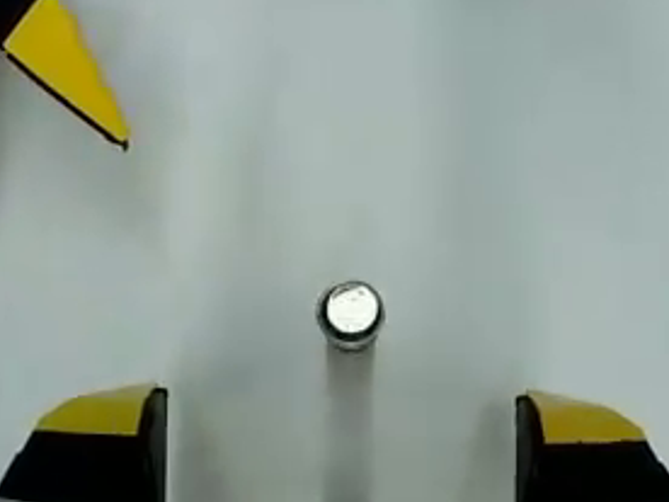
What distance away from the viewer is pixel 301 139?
0.189 meters

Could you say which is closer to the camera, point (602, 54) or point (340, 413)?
point (340, 413)

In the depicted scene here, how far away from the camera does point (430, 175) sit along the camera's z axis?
0.184m

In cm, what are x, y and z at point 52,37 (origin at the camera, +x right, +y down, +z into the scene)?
(-7.8, -5.6, 11.6)

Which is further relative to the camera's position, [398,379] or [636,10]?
[636,10]

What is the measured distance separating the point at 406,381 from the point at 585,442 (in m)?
0.085

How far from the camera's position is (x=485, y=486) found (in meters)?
0.157

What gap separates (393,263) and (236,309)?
0.185ft

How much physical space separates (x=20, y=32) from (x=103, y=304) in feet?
0.330

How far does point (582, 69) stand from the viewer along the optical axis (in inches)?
7.62

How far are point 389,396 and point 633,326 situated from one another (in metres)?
0.094

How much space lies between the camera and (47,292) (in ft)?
0.579

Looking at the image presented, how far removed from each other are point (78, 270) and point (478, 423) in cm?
15.4

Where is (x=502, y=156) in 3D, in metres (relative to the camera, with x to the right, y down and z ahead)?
(0.064, -0.035, 0.185)

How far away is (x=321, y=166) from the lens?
7.33 inches

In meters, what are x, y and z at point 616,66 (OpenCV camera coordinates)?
(0.127, -0.078, 0.194)

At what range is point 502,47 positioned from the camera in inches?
7.76

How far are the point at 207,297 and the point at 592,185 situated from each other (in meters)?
0.150

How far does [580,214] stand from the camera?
0.179m

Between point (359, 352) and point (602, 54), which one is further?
point (602, 54)

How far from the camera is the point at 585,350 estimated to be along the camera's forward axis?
167 mm
